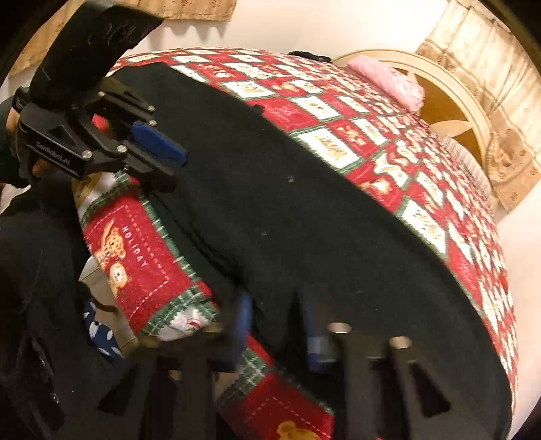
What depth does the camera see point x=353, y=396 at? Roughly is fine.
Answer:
I'd say 4 cm.
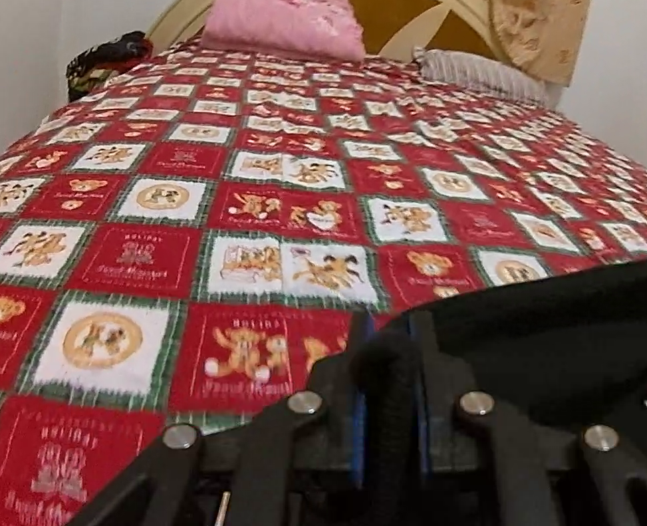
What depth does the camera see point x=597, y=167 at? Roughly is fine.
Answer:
I'd say 78 cm.
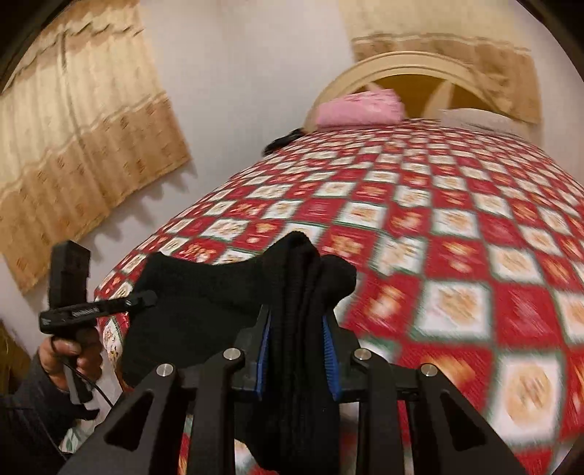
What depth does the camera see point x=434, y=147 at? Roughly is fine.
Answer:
I'd say 64 cm.
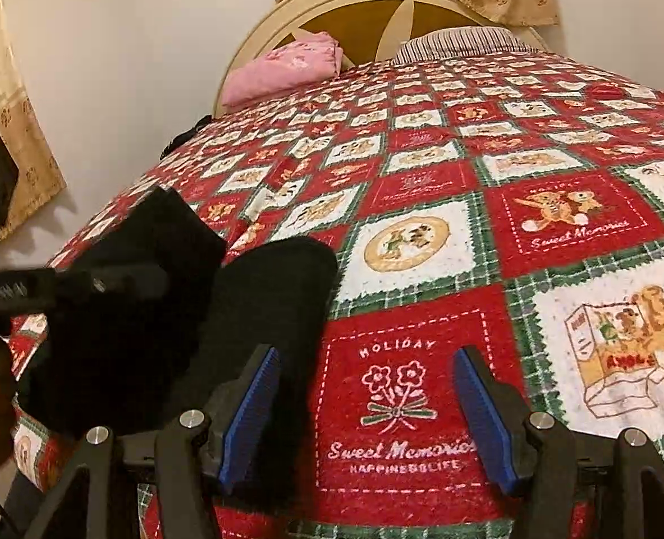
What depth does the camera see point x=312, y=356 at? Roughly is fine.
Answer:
I'd say 15 cm.
